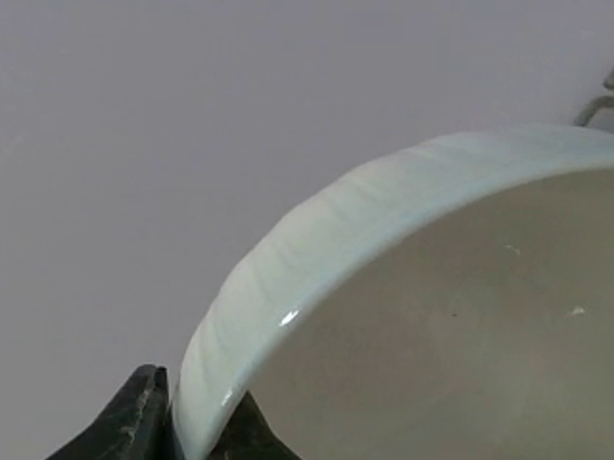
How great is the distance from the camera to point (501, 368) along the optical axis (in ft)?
0.53

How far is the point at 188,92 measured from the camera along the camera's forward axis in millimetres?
377

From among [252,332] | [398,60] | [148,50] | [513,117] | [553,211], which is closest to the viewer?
[252,332]

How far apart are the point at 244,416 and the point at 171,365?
34.4 cm

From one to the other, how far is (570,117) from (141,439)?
0.43 meters

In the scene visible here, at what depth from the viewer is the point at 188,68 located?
372mm

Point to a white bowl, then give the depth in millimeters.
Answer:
[528,347], 160 millimeters

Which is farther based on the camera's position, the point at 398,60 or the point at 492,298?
the point at 398,60

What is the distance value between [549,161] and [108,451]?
0.07 meters

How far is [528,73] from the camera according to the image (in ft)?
1.48

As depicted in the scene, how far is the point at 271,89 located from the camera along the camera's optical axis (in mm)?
394

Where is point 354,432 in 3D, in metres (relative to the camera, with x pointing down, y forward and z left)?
(0.042, 0.154, -0.010)

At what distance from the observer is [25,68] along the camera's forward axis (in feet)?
1.12

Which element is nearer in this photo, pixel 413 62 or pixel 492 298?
pixel 492 298

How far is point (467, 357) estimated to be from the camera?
159 mm

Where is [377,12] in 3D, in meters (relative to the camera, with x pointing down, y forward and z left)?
(-0.110, 0.399, -0.034)

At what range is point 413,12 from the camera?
16.03 inches

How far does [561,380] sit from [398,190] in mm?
79
